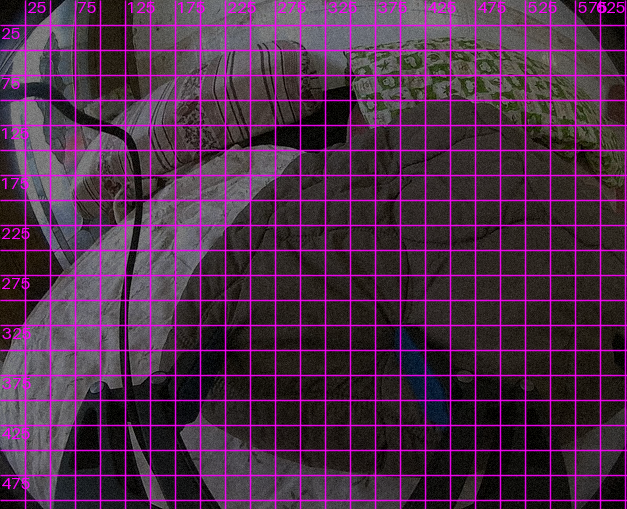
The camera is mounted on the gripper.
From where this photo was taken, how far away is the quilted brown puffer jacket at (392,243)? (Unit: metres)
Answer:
Somewhere near 0.13 m.
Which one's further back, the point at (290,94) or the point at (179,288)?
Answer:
Probably the point at (290,94).
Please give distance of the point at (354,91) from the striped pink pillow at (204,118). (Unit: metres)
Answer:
About 0.30 m apart.
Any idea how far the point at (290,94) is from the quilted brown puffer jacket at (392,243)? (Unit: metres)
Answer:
0.42 m
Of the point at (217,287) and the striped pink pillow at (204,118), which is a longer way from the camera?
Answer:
The striped pink pillow at (204,118) is the more distant one.
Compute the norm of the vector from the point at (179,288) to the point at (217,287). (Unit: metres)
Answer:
approx 0.14 m
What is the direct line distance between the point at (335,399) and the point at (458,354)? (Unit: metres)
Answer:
0.06 m
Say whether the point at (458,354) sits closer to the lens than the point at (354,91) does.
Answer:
yes
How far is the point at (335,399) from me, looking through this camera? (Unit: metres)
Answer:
Close to 0.09 m.
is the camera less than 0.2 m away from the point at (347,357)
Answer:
yes
